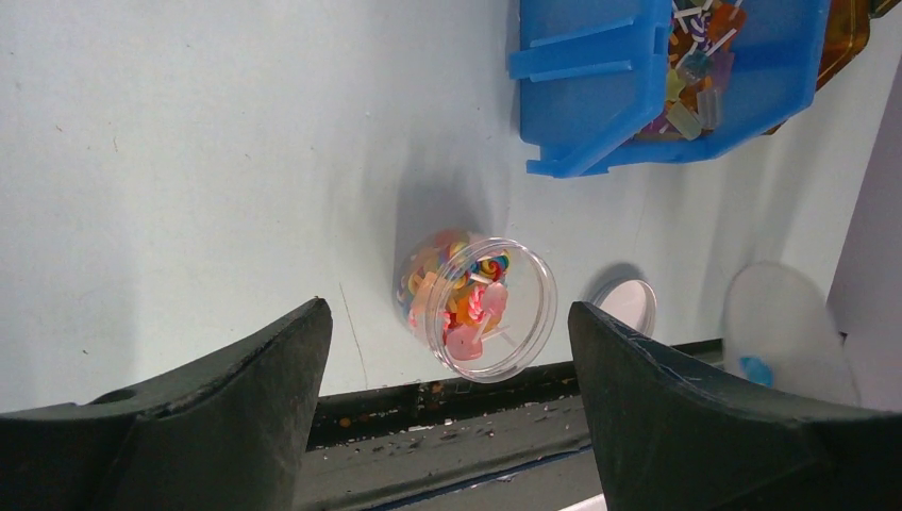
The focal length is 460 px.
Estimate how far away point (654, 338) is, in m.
0.45
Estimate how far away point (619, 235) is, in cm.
38.7
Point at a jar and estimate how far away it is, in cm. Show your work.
Location: (478, 290)
Edges: (422, 241), (536, 356)
Apparent size = √((536 - 422)² + (356 - 241)²) = 162 px
True size ≈ 9.9 cm
Distance = focal length × true size / apparent size = 460 × 9.9 / 162 = 28.1 cm
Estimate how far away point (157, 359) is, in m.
0.23
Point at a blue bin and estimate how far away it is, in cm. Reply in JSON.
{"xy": [590, 66], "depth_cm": 22.9}
